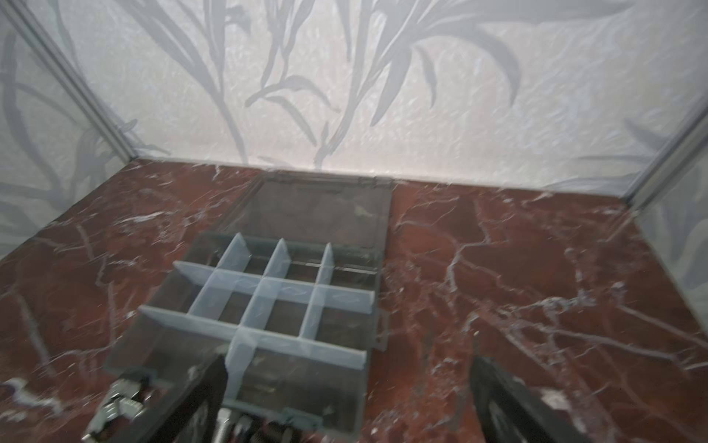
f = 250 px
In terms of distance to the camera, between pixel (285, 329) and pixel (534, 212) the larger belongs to pixel (534, 212).
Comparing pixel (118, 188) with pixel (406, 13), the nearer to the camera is pixel (406, 13).
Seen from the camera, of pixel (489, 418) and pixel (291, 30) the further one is pixel (291, 30).
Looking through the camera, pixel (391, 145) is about 0.514 meters away.
